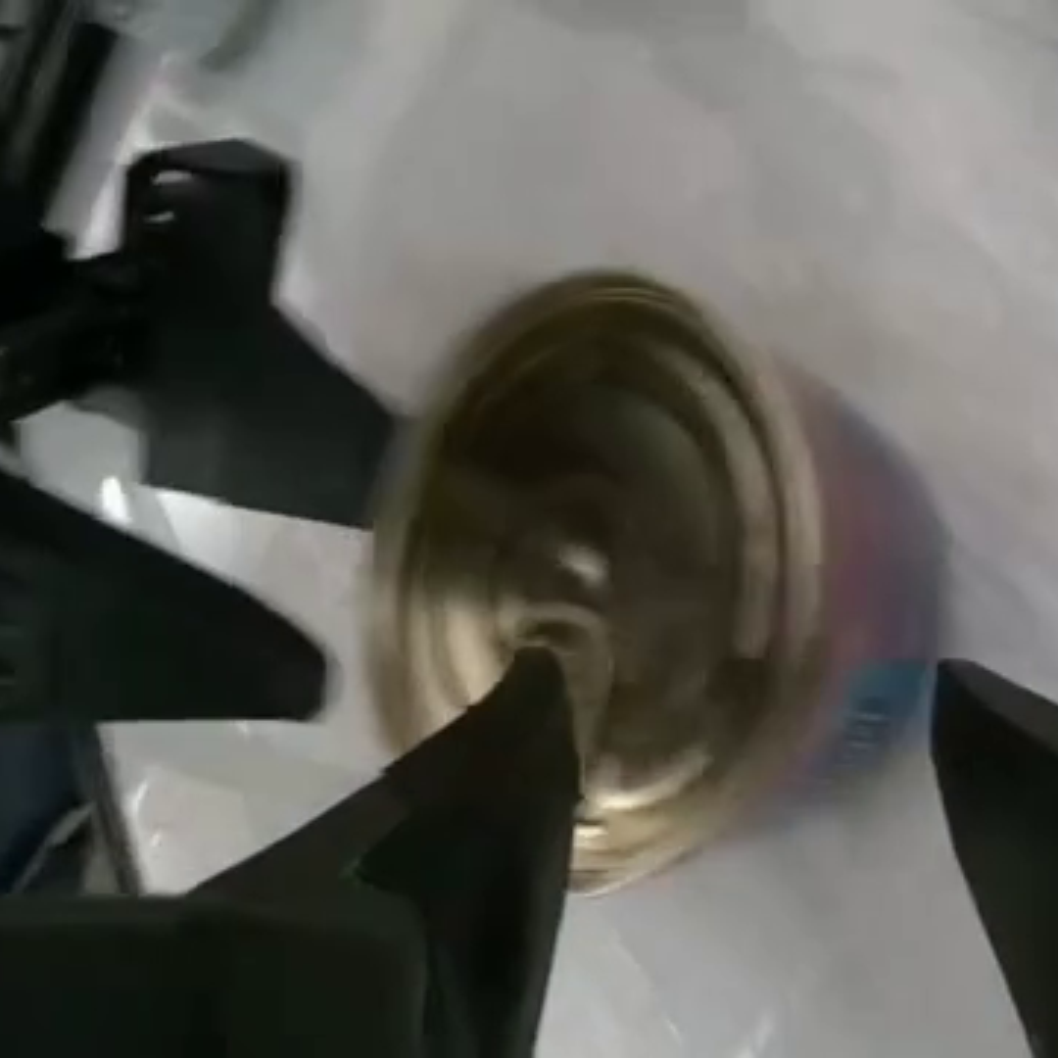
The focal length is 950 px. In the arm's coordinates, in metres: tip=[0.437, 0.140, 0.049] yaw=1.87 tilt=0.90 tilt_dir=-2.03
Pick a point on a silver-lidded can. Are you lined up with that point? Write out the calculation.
Silver-lidded can: at (650, 515)
Going straight down, the gripper lands at: (779, 692)
Gap right in the picture ≈ -0.020 m
Gap up in the picture ≈ 0.024 m
Picture right, in the arm's axes = (cos(yaw), sin(yaw)) = (cos(1.87), sin(1.87)) = (-0.295, 0.956)
Picture up, in the arm's axes = (-sin(yaw), cos(yaw)) = (-0.956, -0.295)
Move = gap right * picture right + gap up * picture up = -0.020 * (-0.295, 0.956) + 0.024 * (-0.956, -0.295) = (-0.017, -0.026) m
Goal = tip + move = (0.437, 0.140) + (-0.017, -0.026) = (0.420, 0.114) m
Length of the move = sqrt((-0.017)^2 + (-0.026)^2) = 0.031 m
Lined up (within 0.02 m)? 0.031 >= 0.02, so no
